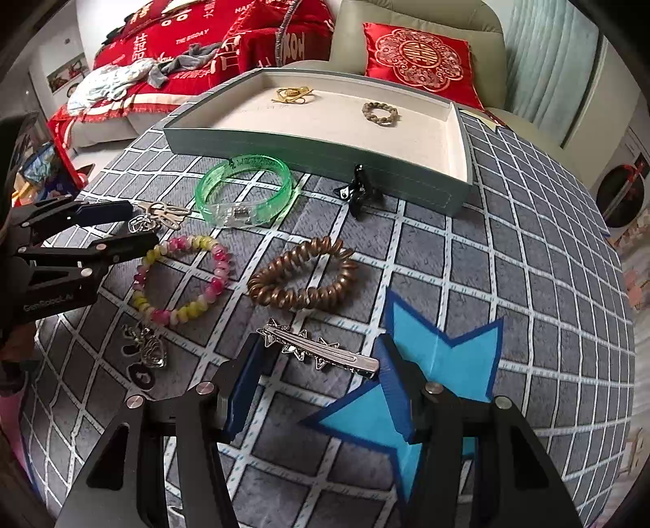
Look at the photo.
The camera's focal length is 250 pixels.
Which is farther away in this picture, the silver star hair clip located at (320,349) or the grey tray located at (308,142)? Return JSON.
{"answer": "grey tray"}
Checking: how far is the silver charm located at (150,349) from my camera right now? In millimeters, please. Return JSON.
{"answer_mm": 119}
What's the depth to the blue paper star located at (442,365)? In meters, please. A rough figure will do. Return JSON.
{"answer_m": 0.12}
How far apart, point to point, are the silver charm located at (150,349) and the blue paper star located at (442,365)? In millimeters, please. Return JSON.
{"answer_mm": 168}
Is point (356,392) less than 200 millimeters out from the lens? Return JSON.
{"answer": true}
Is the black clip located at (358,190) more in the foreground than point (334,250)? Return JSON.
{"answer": false}
